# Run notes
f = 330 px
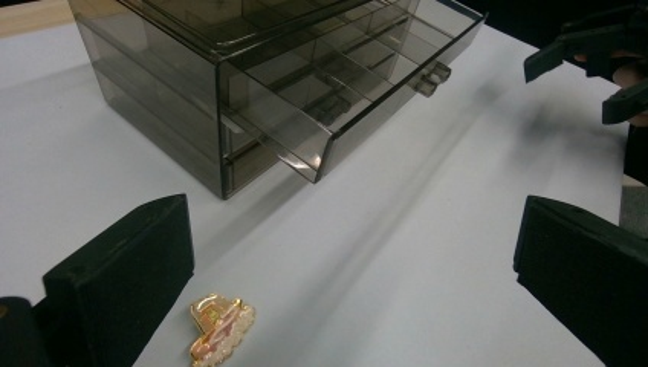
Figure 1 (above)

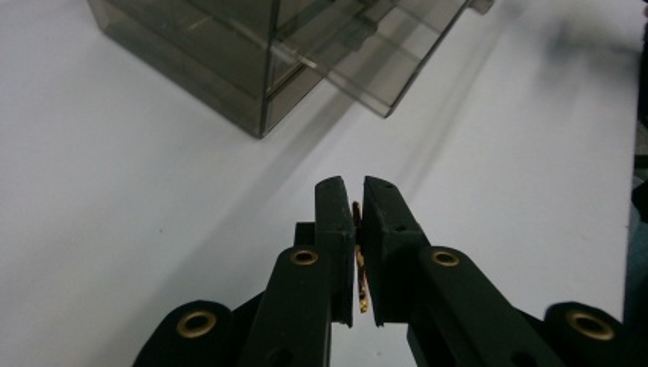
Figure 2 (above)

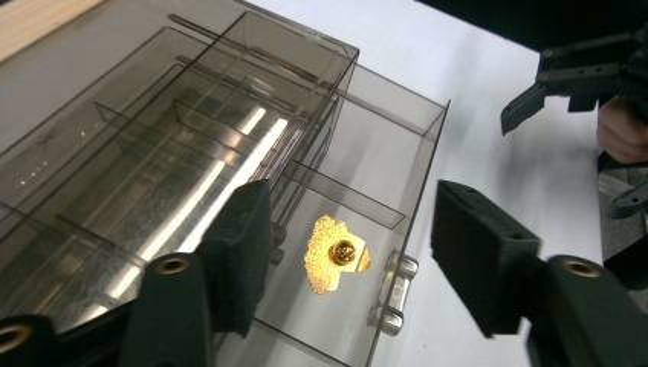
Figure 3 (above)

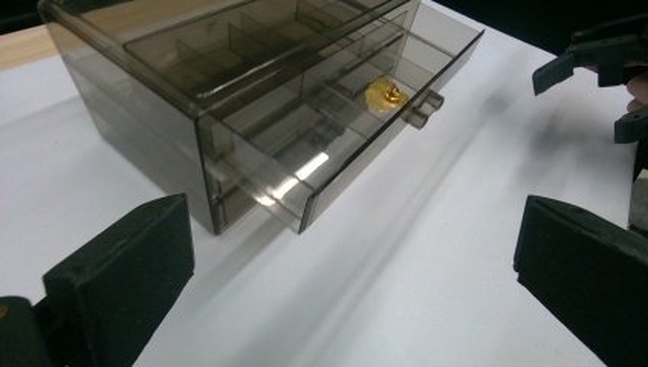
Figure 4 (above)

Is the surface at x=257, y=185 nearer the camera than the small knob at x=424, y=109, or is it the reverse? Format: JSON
{"result": "surface at x=257, y=185"}

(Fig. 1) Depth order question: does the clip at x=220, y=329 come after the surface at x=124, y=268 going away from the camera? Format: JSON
{"result": true}

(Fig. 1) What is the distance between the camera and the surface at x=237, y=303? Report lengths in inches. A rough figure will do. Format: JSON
{"result_in": 7}

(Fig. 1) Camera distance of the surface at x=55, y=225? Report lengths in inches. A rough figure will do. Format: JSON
{"result_in": 8}

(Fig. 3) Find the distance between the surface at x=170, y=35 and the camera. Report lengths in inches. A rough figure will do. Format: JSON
{"result_in": 9}

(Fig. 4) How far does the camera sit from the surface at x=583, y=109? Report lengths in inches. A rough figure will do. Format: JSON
{"result_in": 16}

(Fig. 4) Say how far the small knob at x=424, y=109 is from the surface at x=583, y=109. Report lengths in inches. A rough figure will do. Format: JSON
{"result_in": 13}

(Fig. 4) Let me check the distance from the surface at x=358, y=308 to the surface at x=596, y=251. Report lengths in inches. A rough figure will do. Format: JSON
{"result_in": 6}

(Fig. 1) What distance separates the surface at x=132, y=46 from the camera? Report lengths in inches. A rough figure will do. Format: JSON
{"result_in": 7}

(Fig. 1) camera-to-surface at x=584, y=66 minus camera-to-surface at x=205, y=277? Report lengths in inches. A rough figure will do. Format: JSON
{"result_in": 12}

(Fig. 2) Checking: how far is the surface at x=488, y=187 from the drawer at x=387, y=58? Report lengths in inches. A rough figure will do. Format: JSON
{"result_in": 6}

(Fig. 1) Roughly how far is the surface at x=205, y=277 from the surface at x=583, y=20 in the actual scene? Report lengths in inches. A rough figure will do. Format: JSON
{"result_in": 16}

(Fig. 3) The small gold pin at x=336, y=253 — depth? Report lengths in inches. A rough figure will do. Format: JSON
{"result_in": 6}

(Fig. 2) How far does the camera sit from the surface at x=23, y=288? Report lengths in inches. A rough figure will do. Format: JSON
{"result_in": 6}

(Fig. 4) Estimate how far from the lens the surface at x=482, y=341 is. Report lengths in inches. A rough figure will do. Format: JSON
{"result_in": 8}

